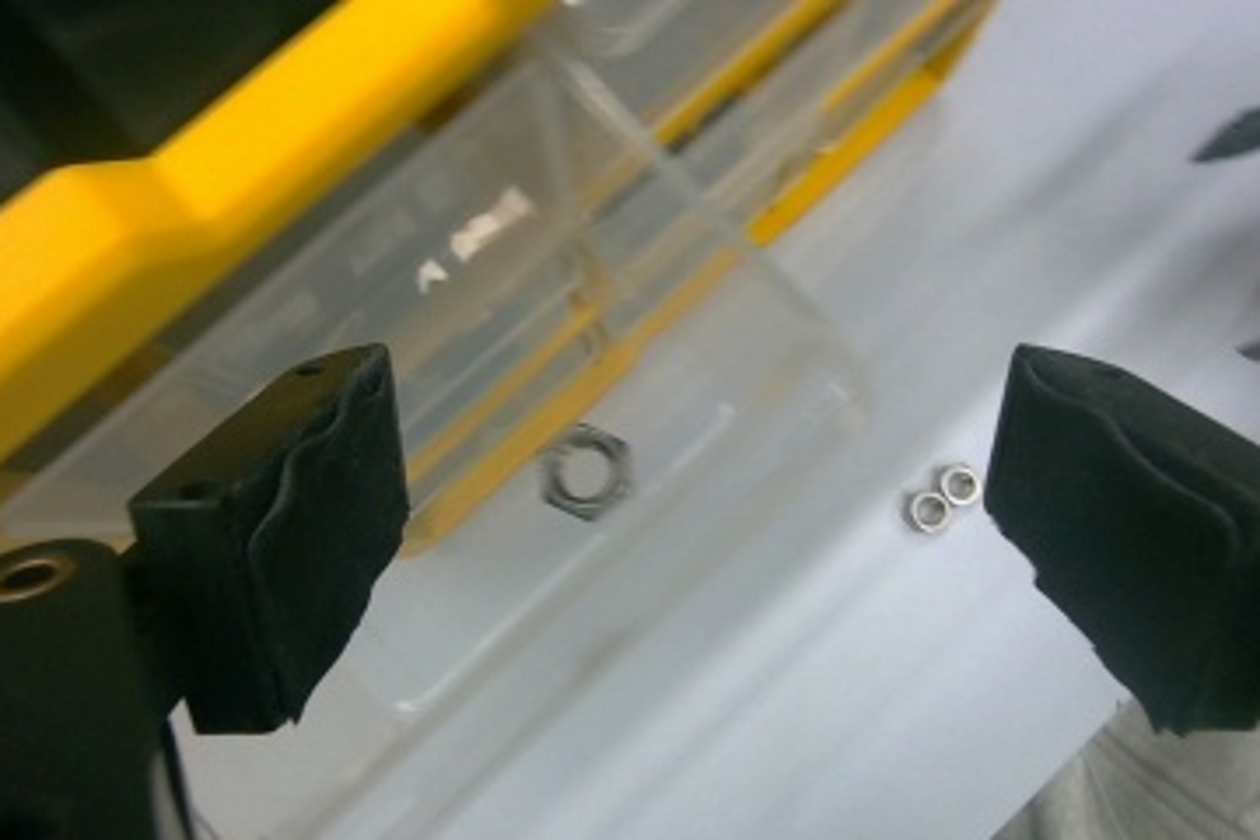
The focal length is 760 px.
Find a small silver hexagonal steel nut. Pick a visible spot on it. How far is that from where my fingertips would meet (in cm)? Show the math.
Where the fingertips would meet: pixel (716, 463), depth ≈ 11.2 cm
Small silver hexagonal steel nut: pixel (582, 439), depth ≈ 40.1 cm
Ahead = object depth - fingertip depth = 40.1 - 11.2 = 28.9 cm
Right of the fingertips ≈ -4.3 cm
Down from the fingertips ≈ 0.4 cm
Straight-line distance = sqrt(ahead^2 + right^2 + down^2) = sqrt(28.9^2 + (-4.3)^2 + 0.4^2) = 29.2 cm
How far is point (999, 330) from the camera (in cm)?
41.7
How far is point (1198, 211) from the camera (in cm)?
43.0
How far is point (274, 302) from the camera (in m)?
0.128
